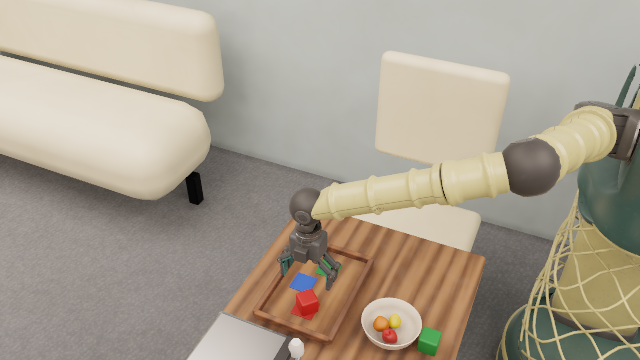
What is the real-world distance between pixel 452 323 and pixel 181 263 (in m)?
1.533

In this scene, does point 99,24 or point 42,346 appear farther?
point 99,24

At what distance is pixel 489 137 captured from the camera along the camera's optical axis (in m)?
1.978

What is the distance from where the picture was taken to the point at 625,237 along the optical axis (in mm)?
1551

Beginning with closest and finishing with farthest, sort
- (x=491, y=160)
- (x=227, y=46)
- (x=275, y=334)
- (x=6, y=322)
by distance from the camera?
(x=491, y=160) < (x=275, y=334) < (x=6, y=322) < (x=227, y=46)

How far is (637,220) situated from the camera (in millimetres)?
1495

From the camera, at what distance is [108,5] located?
270.6cm

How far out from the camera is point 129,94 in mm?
2799

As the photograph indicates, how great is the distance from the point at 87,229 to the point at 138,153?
0.625 m

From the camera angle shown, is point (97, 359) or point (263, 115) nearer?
point (97, 359)

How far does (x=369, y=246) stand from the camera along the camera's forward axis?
5.631 ft

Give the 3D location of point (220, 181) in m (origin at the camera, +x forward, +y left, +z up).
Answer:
(3.154, 0.543, -0.008)

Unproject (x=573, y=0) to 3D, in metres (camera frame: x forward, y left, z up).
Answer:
(2.152, -0.944, 0.669)

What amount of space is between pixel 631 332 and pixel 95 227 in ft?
7.810

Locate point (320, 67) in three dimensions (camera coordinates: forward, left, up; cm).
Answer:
(279.1, -0.2, 54.3)

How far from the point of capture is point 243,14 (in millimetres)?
2803

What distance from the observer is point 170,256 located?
2.706 meters

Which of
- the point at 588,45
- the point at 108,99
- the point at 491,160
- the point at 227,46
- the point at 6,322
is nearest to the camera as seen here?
the point at 491,160

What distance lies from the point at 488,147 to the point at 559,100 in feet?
1.977

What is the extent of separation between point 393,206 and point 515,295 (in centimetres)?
157.2

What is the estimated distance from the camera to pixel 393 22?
2.502 metres

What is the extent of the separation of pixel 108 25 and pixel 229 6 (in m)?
0.579

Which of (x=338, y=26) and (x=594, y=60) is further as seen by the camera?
(x=338, y=26)
